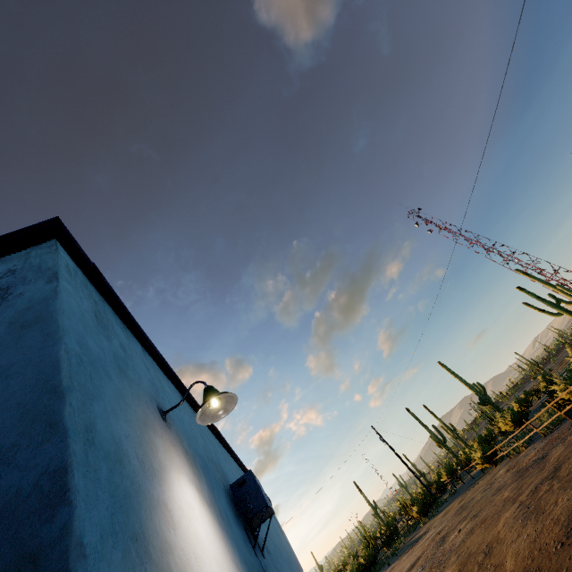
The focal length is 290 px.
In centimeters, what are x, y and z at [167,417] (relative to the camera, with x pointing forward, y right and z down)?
(314, -130, 145)

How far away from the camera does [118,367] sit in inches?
95.9

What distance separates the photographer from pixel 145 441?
213cm

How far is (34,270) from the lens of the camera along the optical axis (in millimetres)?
2303

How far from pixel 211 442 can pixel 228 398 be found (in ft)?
9.34

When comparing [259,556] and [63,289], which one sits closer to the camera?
[63,289]

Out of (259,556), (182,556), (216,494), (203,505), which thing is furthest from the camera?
(259,556)

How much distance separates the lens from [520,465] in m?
13.0

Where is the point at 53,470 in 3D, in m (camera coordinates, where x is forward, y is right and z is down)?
(1.20, -0.98, 0.78)

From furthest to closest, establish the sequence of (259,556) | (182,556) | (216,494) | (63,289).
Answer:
1. (259,556)
2. (216,494)
3. (63,289)
4. (182,556)

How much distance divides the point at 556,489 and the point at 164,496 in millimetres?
8953

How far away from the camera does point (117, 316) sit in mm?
3383

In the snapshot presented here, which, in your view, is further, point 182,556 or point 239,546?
point 239,546

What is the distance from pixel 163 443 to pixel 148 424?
251 mm

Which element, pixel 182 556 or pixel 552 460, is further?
pixel 552 460

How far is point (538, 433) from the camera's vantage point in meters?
17.5

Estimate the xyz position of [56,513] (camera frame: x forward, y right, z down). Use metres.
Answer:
(1.09, -0.88, 0.87)

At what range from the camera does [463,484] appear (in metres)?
26.0

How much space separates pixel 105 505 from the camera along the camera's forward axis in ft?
4.16

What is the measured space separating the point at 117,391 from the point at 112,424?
41cm

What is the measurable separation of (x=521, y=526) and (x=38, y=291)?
982cm

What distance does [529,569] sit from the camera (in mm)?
4824

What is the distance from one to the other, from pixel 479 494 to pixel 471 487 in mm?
8008
